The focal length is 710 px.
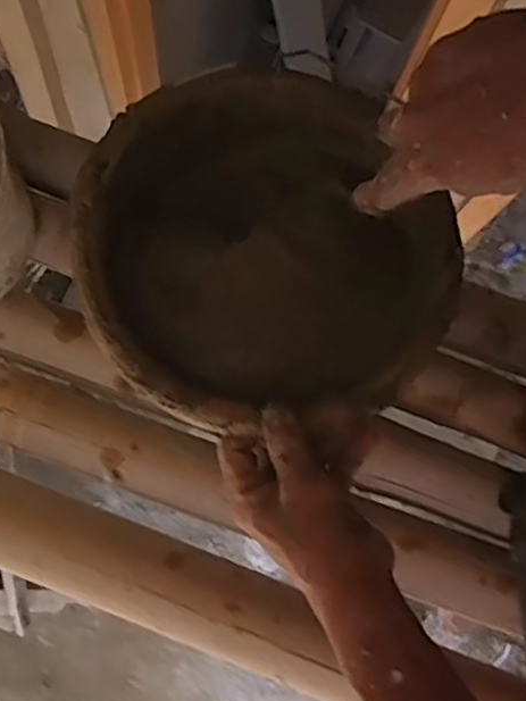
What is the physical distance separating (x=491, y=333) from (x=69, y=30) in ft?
2.67

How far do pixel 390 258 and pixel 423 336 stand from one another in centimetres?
5.5

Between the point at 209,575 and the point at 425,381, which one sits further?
the point at 425,381

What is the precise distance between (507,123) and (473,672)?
17.03 inches

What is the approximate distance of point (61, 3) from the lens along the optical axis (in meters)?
1.01

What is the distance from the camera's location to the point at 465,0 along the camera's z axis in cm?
71.2

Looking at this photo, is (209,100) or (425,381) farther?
(425,381)

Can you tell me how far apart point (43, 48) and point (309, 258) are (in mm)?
637

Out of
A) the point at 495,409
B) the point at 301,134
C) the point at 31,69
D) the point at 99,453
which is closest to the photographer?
the point at 301,134

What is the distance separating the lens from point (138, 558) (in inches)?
21.61

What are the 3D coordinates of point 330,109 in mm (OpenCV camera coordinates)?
(46, -170, 502)

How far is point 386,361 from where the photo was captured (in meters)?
0.46

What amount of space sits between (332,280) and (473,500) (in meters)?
0.26

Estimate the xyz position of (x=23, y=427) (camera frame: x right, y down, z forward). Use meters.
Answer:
(-0.197, 0.063, 0.568)

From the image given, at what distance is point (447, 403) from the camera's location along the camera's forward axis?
632mm

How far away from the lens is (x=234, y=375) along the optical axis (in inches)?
18.12

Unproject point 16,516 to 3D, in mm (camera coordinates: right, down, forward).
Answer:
(-191, 128, 536)

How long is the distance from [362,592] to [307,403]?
4.49 inches

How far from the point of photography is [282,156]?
1.683ft

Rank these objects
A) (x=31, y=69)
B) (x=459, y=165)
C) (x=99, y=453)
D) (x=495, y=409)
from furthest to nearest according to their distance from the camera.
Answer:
(x=31, y=69), (x=495, y=409), (x=99, y=453), (x=459, y=165)

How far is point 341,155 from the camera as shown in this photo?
515mm

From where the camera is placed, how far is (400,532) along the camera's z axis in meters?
0.60

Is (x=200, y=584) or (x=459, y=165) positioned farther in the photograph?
(x=200, y=584)
